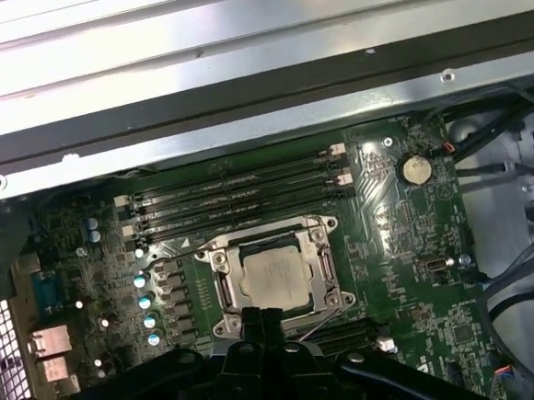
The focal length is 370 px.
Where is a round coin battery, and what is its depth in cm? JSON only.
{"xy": [416, 169], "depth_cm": 25.2}
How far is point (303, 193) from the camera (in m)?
0.256
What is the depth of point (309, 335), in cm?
25.5
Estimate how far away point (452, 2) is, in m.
0.279
